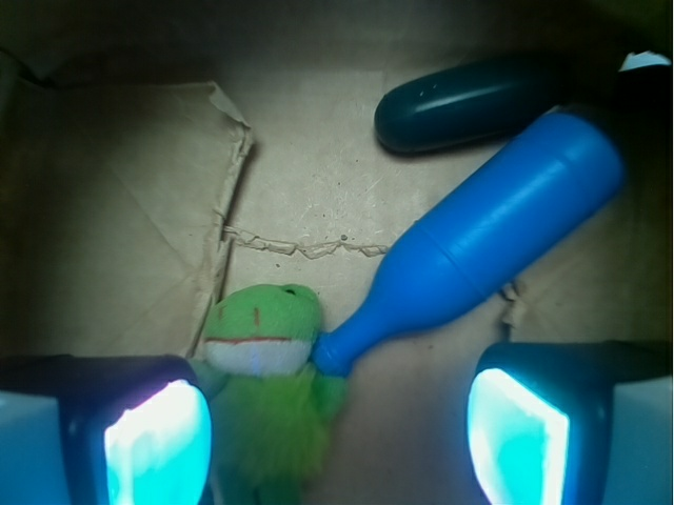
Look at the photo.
Prompt: To put the blue bottle toy where the green animal is, should it go right or left in the photo?
A: right
B: left
Response: B

Prompt: Is the blue bottle toy narrow enough to grasp if the fingers open to 0.02 m?
A: No
B: Yes
Response: A

Prompt: With respect to the image's vertical axis, is the blue bottle toy displaced down or up from the green animal?
A: up
B: down
Response: A

